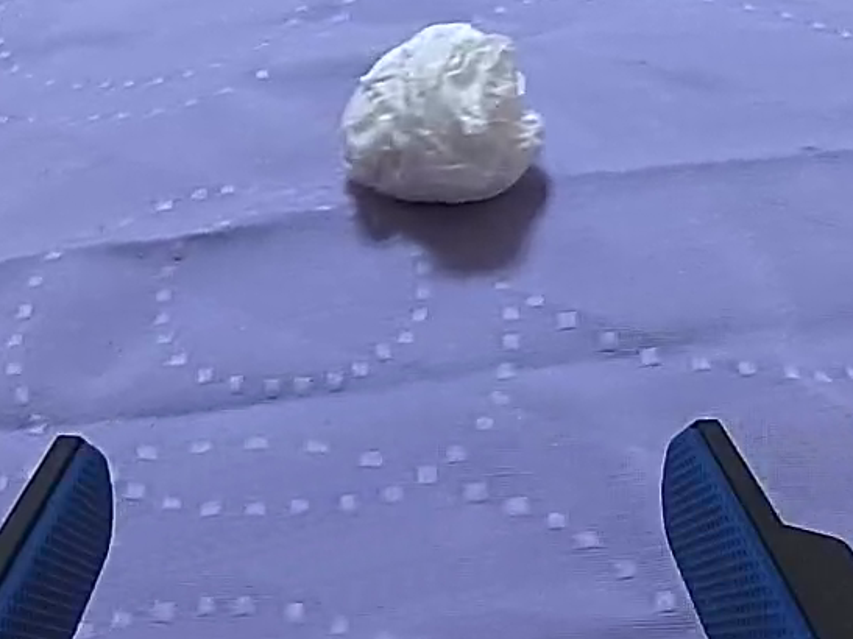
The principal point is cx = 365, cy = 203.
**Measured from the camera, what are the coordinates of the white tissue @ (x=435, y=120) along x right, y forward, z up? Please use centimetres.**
[1.0, 19.7, 1.8]

